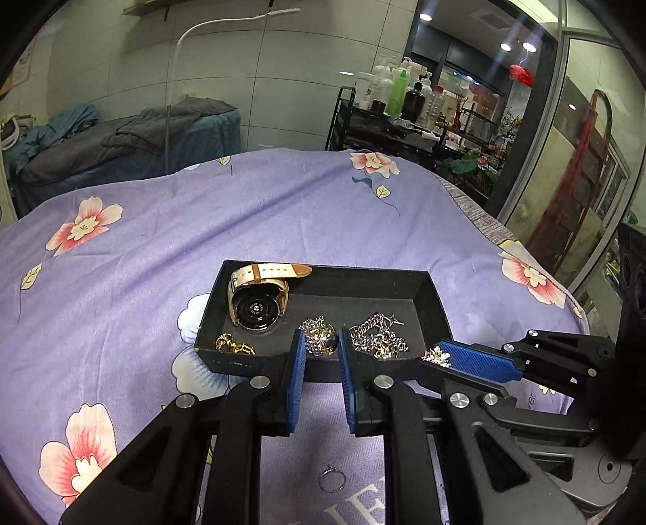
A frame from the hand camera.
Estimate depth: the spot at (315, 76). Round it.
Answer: approximately 99 centimetres
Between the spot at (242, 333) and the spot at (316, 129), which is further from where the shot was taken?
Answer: the spot at (316, 129)
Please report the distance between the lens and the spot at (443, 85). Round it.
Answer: approximately 281 centimetres
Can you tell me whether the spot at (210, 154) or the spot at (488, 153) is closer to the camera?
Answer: the spot at (210, 154)
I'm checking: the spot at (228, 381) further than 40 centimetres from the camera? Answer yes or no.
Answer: no
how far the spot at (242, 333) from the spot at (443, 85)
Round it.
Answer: approximately 454 centimetres
